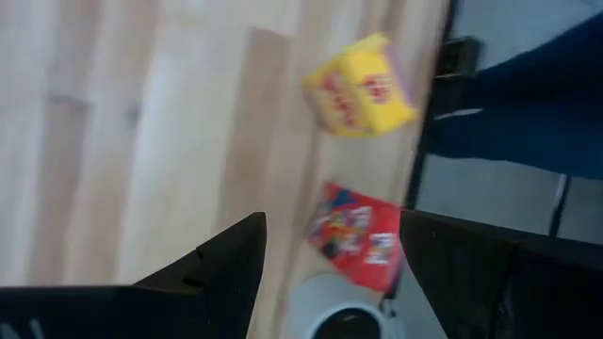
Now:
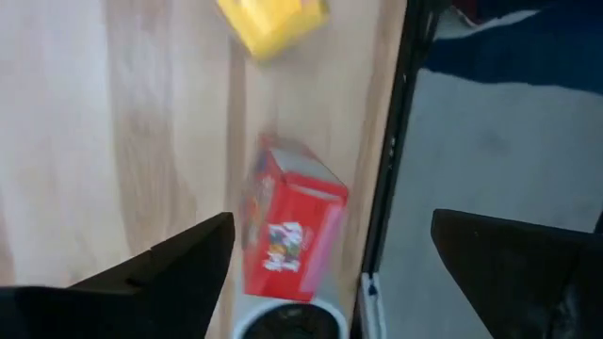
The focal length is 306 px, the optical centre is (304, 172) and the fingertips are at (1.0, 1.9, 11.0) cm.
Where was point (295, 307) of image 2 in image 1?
[350, 313]
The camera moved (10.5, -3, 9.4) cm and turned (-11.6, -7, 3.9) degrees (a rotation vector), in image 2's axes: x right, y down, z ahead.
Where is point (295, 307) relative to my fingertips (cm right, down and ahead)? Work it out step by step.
Same point in image 1: (350, 313)
Lens distortion: small
Corrected for the turn = (350, 313) rotated by (11.6, 7, -3.9) degrees = (392, 242)
Disparity in x = 392 - 295 = 97 px
Pixels from centre = 392 - 304 = 88 px
Depth = (focal length * move right - pixels from centre * move ahead) / disparity = (306 * 10.5 - 88 * 9.4) / 97 = (3213 - 827.2) / 97 = 2385.8 / 97 = 24.6 cm
Right of the camera = (x - centre x) * depth / focal length = (295 - 304) * 24.6 / 306 = -0.7 cm
Down from the camera = (y - centre y) * depth / focal length = (307 - 172) * 24.6 / 306 = 10.9 cm
Offset = (right, down, depth) - fingertips = (-0.7, 10.9, 24.6) - (1.0, 1.9, 11.0) = (-1.7, 9.0, 13.6) cm
If I closed now, would that point be between the fingertips? no
